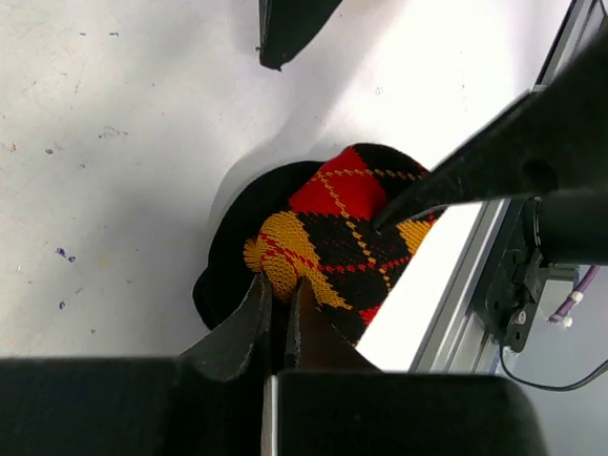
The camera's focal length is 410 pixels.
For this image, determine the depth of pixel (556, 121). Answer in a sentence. Pixel (556, 121) sits about 0.064 m away.
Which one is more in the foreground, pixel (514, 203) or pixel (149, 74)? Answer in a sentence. Pixel (149, 74) is the nearer one.
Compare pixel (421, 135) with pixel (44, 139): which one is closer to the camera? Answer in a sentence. It's pixel (44, 139).
